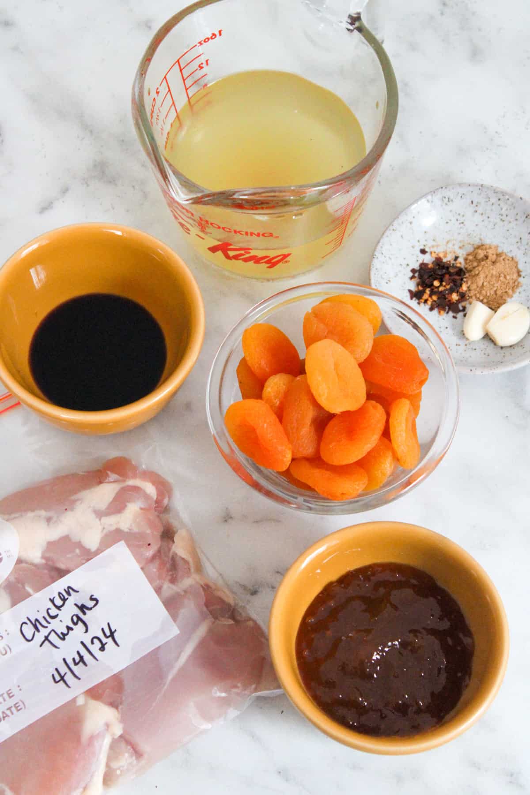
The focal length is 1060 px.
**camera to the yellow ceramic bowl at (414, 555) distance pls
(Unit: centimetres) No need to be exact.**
Roughly 49 centimetres.

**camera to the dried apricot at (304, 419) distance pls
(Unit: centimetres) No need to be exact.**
Roughly 47 centimetres.

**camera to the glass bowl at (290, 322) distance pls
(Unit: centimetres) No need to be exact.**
Roughly 53 centimetres.

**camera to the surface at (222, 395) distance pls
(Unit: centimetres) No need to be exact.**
Roughly 52 centimetres.

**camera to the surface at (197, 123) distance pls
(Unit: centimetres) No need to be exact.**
Roughly 51 centimetres.

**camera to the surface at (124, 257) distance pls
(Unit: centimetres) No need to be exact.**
Roughly 50 centimetres.

